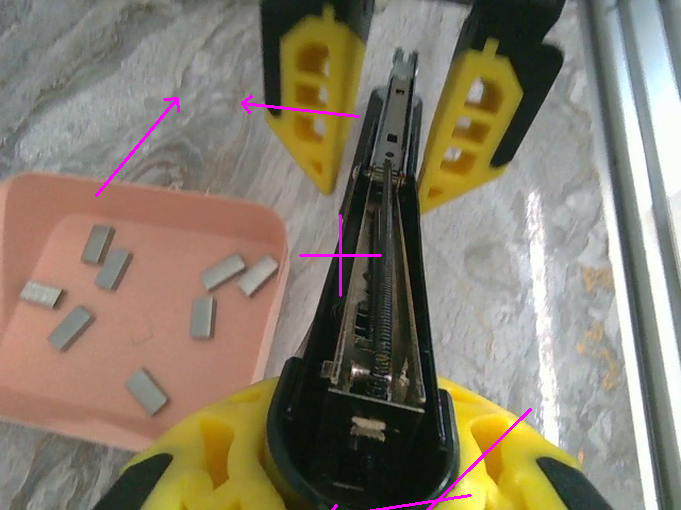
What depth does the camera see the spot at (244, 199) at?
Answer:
27.9 centimetres
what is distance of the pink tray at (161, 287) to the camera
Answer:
25.9 centimetres
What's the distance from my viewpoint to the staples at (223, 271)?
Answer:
25.5 centimetres
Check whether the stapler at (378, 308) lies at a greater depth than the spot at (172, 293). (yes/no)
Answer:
no
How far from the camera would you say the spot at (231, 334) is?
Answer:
24.6 centimetres
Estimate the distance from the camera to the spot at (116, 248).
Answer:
27.0 centimetres
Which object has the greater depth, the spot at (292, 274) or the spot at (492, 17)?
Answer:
the spot at (292, 274)
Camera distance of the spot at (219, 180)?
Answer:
28.5 centimetres
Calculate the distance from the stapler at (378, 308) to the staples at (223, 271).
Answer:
19.3 centimetres
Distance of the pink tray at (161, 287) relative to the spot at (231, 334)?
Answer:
5.6 centimetres
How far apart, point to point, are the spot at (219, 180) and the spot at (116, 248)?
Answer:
8.0 centimetres
